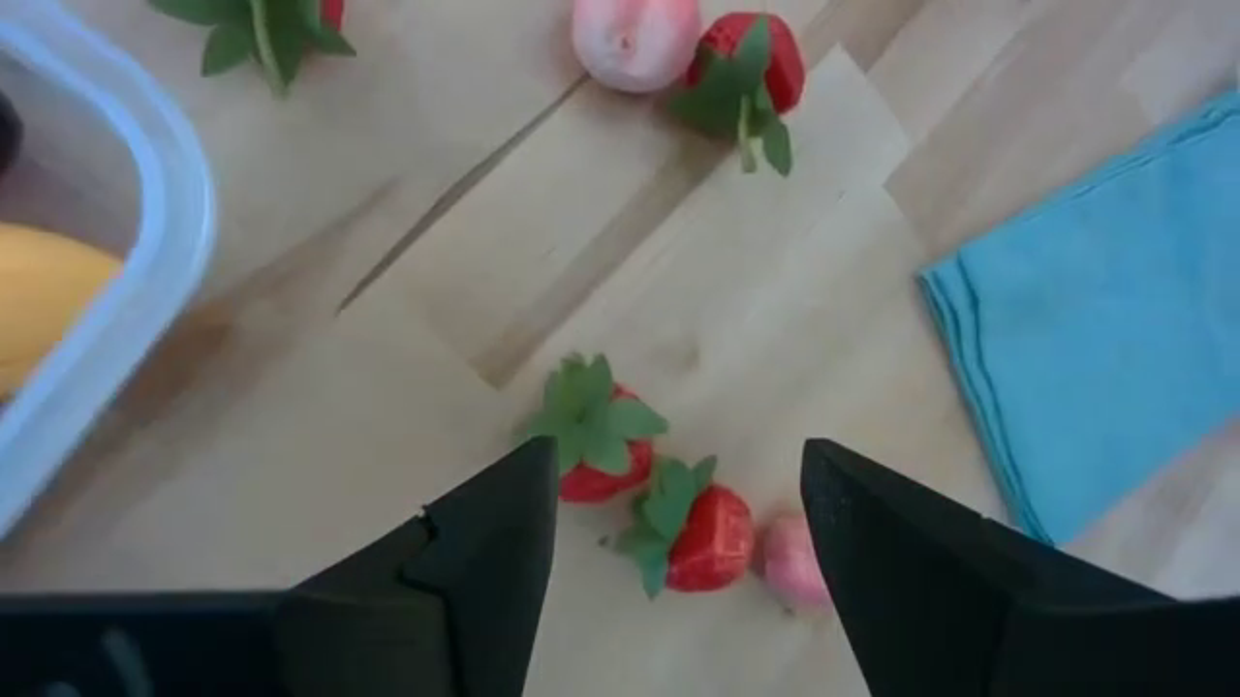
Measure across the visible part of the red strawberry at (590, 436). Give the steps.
Actual span ≈ 3.4 cm
Opposite edges: (545, 390), (637, 484)
Apparent span = √((637 - 545)² + (484 - 390)²) = 132 px
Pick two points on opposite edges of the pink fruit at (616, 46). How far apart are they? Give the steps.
Actual span ≈ 3.1 cm
Opposite edges: (574, 46), (694, 46)
Apparent span = 694 - 574 = 120 px
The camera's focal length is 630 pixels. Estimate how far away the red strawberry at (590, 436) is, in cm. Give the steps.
Depth = focal length × actual span / apparent span = 630 × 3.4 / 132 = 16.2 cm
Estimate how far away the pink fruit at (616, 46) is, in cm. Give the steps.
Depth = focal length × actual span / apparent span = 630 × 3.1 / 120 = 16.3 cm
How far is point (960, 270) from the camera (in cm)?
20.6
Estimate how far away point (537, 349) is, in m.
0.177
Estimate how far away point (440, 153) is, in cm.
16.7
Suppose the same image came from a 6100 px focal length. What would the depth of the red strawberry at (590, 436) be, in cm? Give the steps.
Depth = focal length × actual span / apparent span = 6100 × 3.4 / 132 = 157.1 cm
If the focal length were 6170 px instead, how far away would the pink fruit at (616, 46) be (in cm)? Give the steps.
Depth = focal length × actual span / apparent span = 6170 × 3.1 / 120 = 159.4 cm
